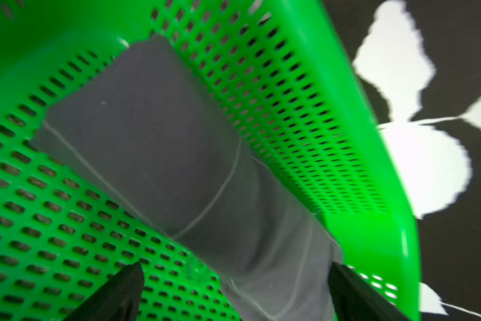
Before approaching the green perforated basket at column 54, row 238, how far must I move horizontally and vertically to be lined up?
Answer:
4.0 in left and 0.3 in up.
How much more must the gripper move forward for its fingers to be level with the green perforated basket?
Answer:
Approx. 0.5 in.
